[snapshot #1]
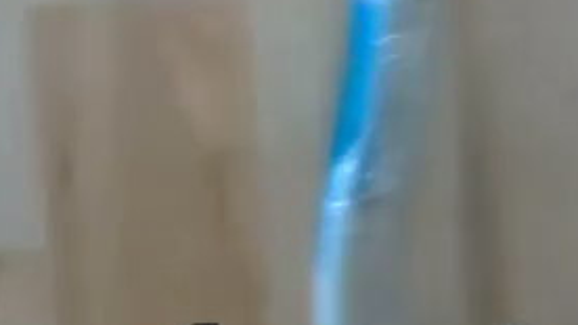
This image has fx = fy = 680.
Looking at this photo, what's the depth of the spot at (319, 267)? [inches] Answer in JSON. {"estimate_in": 5.6}
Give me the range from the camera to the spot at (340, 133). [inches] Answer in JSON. {"estimate_in": 5.6}
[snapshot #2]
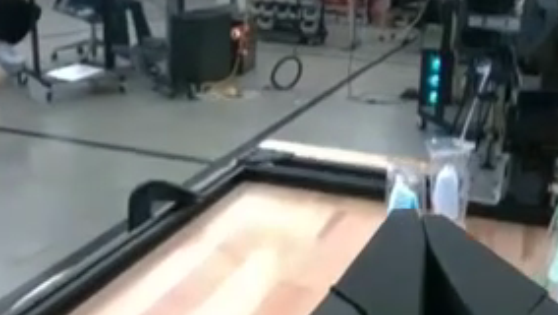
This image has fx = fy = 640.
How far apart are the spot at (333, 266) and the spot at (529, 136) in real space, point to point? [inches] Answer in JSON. {"estimate_in": 10.3}
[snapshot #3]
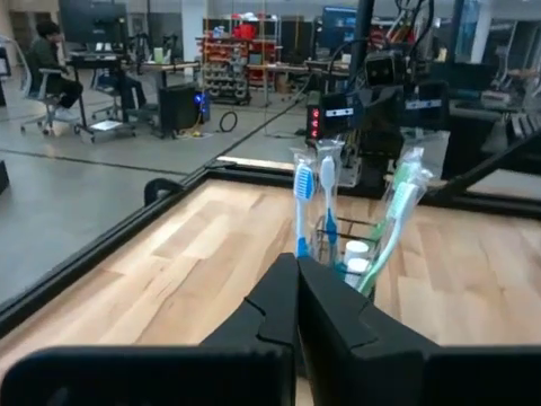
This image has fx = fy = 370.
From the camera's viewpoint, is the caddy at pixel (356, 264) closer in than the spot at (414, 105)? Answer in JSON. {"estimate": true}
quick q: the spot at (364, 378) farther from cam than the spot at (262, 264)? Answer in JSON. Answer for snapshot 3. {"estimate": false}
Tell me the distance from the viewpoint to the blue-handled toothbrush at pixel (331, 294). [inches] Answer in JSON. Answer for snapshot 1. {"estimate_in": 5.6}
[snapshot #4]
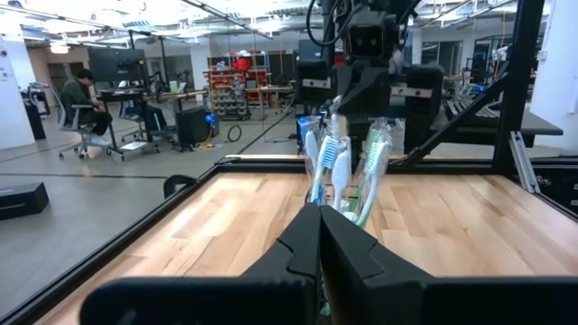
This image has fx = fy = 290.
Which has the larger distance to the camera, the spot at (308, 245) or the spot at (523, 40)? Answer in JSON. {"estimate": "spot at (523, 40)"}
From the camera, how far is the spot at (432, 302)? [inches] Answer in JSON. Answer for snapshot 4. {"estimate_in": 1.4}
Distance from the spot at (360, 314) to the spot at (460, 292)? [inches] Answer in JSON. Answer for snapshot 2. {"estimate_in": 0.6}
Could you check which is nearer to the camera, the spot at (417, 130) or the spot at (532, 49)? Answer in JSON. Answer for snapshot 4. {"estimate": "spot at (532, 49)"}
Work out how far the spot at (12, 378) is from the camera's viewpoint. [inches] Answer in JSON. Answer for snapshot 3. {"estimate_in": 1.4}
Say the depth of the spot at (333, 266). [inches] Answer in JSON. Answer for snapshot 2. {"estimate_in": 22.1}
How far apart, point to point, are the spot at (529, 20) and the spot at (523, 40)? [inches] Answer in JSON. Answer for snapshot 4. {"estimate_in": 1.3}
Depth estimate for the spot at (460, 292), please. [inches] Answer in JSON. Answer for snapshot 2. {"estimate_in": 3.0}
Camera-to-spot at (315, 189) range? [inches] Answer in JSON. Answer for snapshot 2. {"estimate_in": 27.6}
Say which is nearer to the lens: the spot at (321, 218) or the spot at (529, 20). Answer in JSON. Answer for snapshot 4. {"estimate": "spot at (321, 218)"}
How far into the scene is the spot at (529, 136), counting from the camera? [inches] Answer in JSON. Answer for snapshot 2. {"estimate_in": 25.6}
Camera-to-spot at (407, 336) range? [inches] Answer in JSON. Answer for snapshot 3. {"estimate_in": 2.4}
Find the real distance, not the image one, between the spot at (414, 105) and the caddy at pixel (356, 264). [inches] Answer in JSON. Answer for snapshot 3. {"estimate_in": 11.6}
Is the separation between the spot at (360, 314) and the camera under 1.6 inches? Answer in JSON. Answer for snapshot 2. {"estimate": false}
